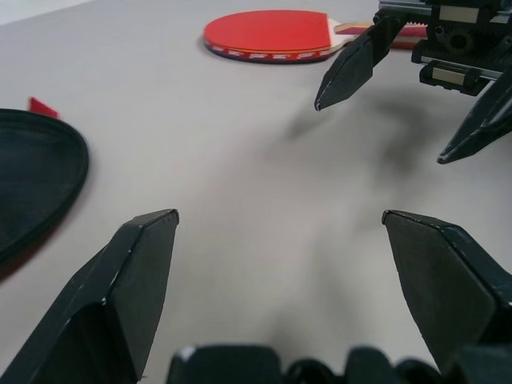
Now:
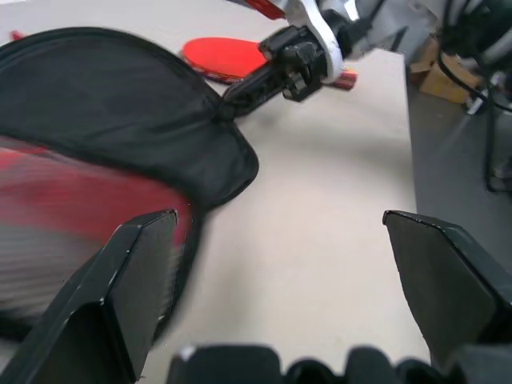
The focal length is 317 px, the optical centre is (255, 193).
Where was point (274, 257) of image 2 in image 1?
[263, 306]
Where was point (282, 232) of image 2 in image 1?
[284, 265]
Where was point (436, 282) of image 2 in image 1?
on the gripper
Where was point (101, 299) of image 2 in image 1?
on the gripper
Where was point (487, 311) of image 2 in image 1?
on the gripper
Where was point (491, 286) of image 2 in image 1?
on the gripper
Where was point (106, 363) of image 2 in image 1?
on the gripper
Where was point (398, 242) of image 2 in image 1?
on the gripper
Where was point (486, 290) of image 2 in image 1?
on the gripper
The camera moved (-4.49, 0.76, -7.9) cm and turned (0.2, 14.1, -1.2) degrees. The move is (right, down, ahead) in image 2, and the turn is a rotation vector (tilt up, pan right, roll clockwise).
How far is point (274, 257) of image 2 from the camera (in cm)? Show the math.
Same point in image 1: (263, 306)
Lens distortion: small
With the camera's turn undone = (263, 306) rotated by (-0.2, -14.1, 1.2) degrees = (181, 309)
Disparity in x = 181 - 274 = -93 px
Pixels from centre = 181 - 255 = -74 px
Depth = (focal length × move right - pixels from centre × move ahead) / disparity = (317 × (-4.49) - (-74) × (-7.9)) / (-93) = (-1423.33 - 584.6) / (-93) = -2007.93 / (-93) = 21.6 cm
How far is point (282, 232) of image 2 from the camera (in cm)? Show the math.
Same point in image 1: (284, 265)
Lens distortion: small
With the camera's turn undone = (284, 265) rotated by (-0.2, -14.1, 1.2) degrees = (204, 267)
Disparity in x = 204 - 282 = -78 px
Pixels from centre = 204 - 255 = -51 px
Depth = (focal length × move right - pixels from centre × move ahead) / disparity = (317 × (-4.49) - (-51) × (-7.9)) / (-78) = (-1423.33 - 402.9) / (-78) = -1826.23 / (-78) = 23.4 cm
